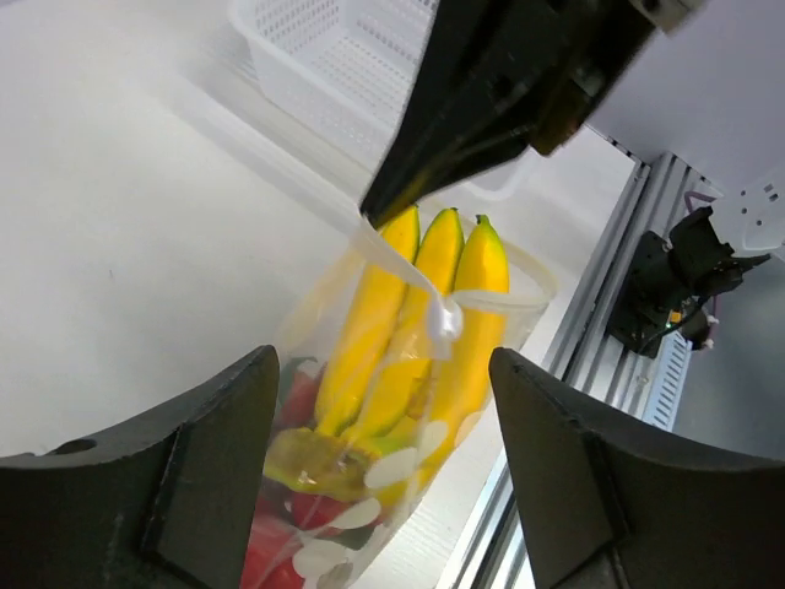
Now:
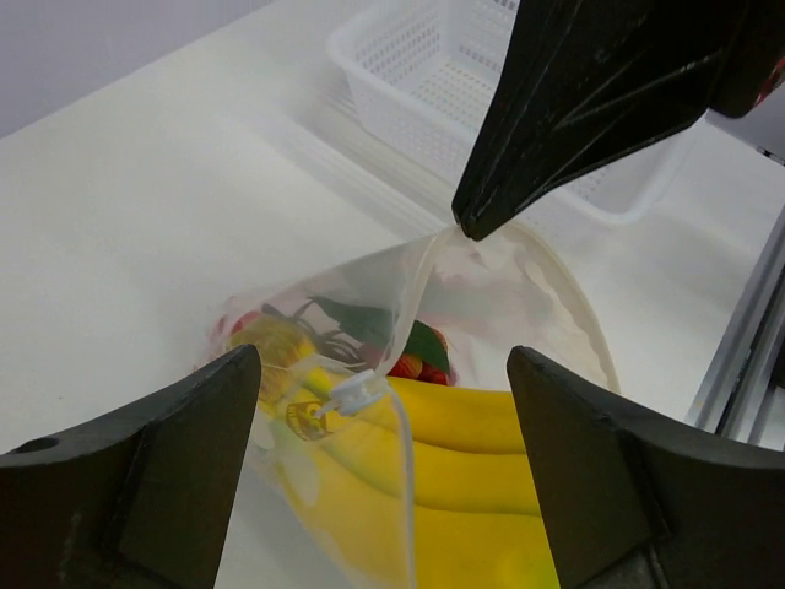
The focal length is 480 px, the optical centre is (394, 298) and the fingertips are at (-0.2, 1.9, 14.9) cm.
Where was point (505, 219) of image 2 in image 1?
[402, 208]
